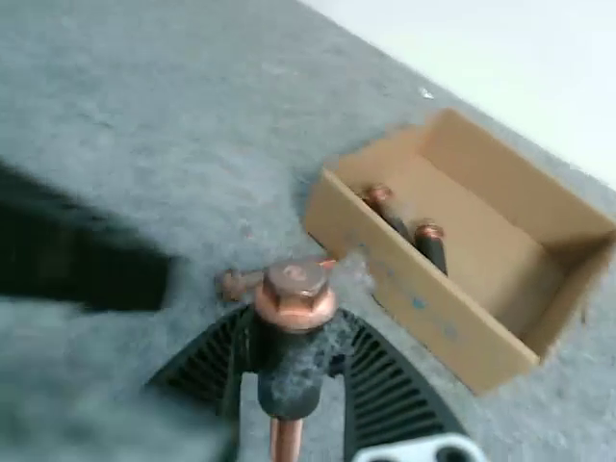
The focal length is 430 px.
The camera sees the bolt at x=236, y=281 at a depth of 24.6 cm.
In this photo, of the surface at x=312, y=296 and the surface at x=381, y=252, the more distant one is the surface at x=381, y=252.
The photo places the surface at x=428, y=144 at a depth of 35.4 cm.
